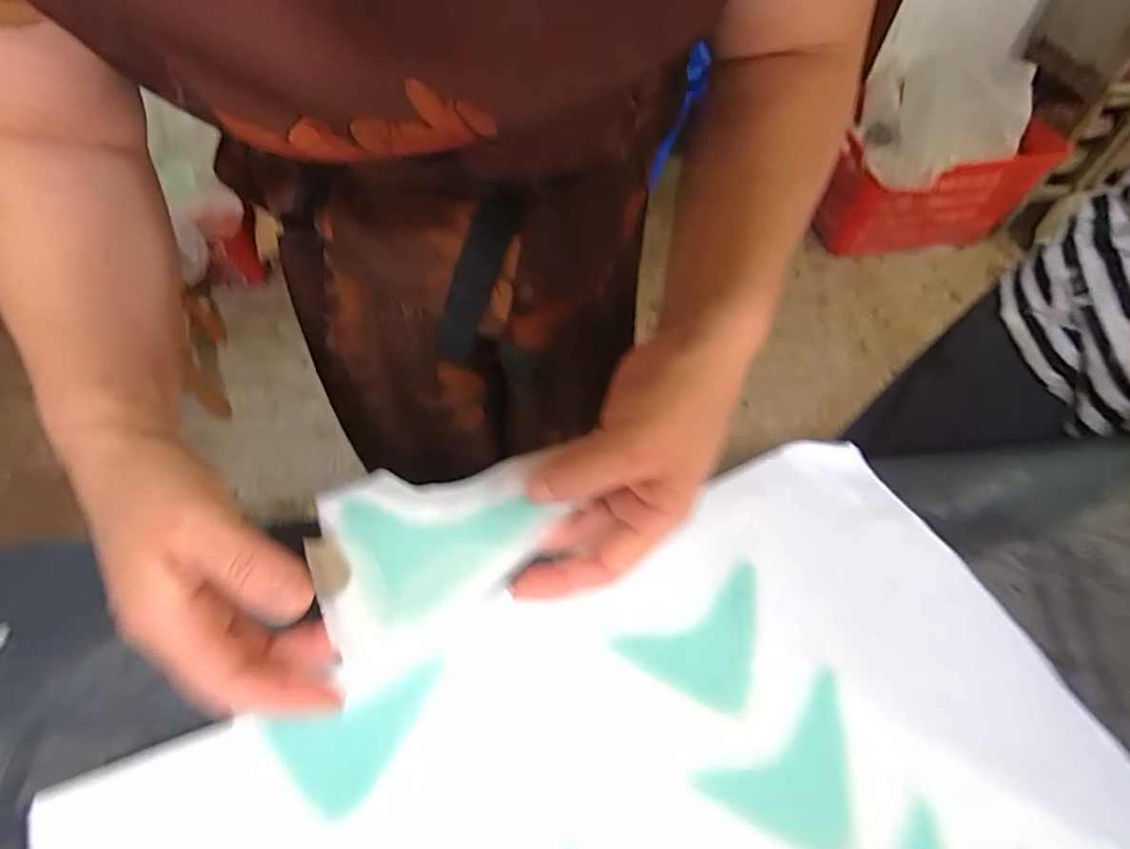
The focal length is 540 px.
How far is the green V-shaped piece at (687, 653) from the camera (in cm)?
36.2
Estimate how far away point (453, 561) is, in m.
0.264
